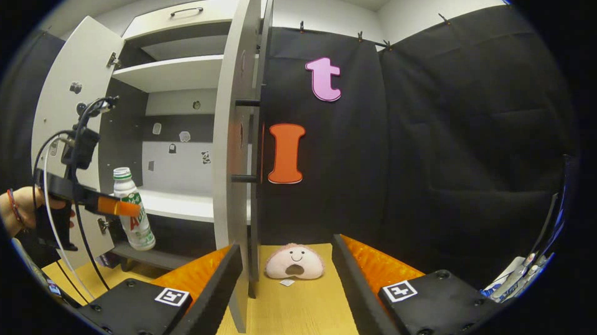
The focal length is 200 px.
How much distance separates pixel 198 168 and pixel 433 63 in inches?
50.48

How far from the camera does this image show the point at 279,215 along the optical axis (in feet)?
3.222

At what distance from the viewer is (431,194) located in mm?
829

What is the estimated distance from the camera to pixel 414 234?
0.885m

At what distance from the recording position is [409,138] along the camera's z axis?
0.943 metres

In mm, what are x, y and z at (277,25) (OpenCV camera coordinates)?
(-123, -1138, 1066)

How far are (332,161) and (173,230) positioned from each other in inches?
32.54

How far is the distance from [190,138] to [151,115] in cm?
23.1

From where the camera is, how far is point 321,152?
3.241 feet

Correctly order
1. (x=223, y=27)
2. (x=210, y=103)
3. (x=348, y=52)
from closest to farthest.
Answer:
(x=223, y=27)
(x=210, y=103)
(x=348, y=52)

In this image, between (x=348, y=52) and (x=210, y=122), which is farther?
(x=348, y=52)

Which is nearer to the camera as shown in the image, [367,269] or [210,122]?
[367,269]

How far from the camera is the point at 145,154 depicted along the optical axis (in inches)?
26.47

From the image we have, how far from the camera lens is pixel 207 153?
73.4 cm

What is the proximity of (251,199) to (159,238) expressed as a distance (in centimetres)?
49.5

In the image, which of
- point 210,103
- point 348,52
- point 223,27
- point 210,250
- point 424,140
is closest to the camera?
point 223,27

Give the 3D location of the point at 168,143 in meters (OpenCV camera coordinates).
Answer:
(-0.539, -0.110, 0.695)

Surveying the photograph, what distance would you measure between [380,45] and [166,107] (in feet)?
4.307

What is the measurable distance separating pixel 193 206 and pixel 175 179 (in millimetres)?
295

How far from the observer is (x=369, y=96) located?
1.002 metres

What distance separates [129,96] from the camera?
50.4cm

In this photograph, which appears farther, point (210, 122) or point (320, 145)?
point (320, 145)

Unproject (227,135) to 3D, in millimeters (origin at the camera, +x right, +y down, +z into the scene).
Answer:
(-74, -38, 195)
